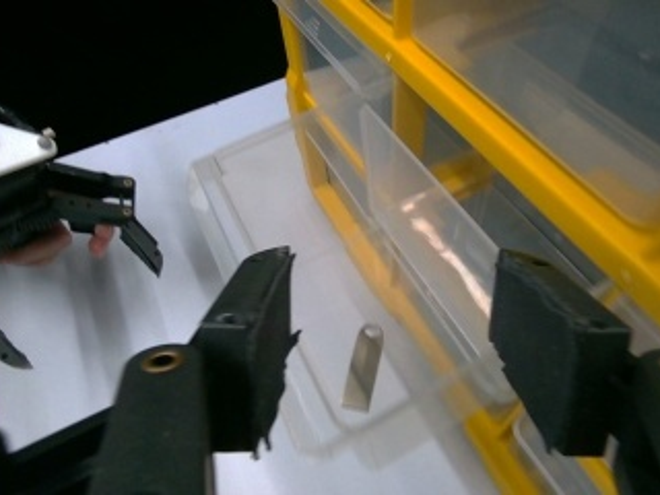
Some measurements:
- Is point (588,368) at a shallower depth than point (273,465)? Return a boolean.
= true
- In terms of distance from the camera, does point (176,283) exceed point (240,388)? Return a boolean.
= true
- Tell me the distance from the camera to point (308,298). (in mm) A rough figure will do. Leave out the unit.
= 364
- Report the depth value at point (566,335). (in mm) A rough figure will do. Leave out the unit.
= 72
